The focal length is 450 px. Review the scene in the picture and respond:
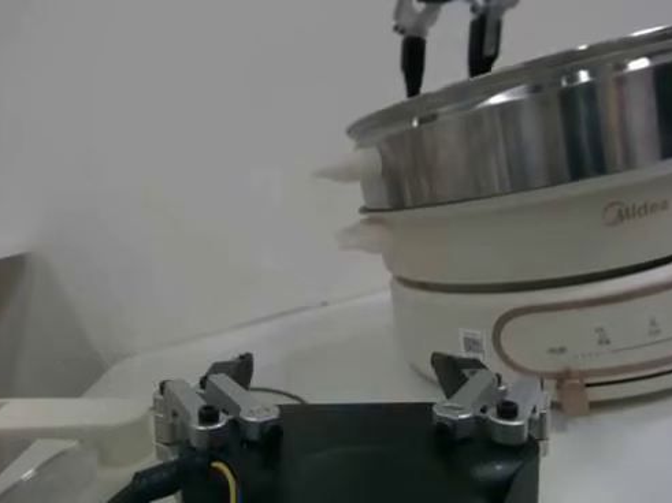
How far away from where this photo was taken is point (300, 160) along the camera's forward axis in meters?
0.669

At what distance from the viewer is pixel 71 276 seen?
0.673m

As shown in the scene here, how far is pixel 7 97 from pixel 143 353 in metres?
0.422

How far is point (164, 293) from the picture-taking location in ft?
2.258

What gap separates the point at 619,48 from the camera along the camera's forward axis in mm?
244

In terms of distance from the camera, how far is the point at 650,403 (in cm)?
27.2

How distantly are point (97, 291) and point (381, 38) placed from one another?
22.33 inches

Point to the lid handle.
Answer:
(29, 416)

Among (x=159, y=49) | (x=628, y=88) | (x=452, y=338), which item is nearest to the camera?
(x=628, y=88)

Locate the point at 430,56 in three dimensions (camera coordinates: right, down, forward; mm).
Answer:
(136, -281, 662)

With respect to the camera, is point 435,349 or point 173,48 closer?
point 435,349

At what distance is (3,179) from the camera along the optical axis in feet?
2.107

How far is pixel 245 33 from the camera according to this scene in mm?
635

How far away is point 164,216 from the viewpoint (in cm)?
66.8

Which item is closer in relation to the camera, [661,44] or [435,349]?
[661,44]

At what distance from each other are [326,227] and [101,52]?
40.5 cm

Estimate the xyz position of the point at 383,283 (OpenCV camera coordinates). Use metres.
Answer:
(0.074, 0.050, 0.707)

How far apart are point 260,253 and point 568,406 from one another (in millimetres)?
499
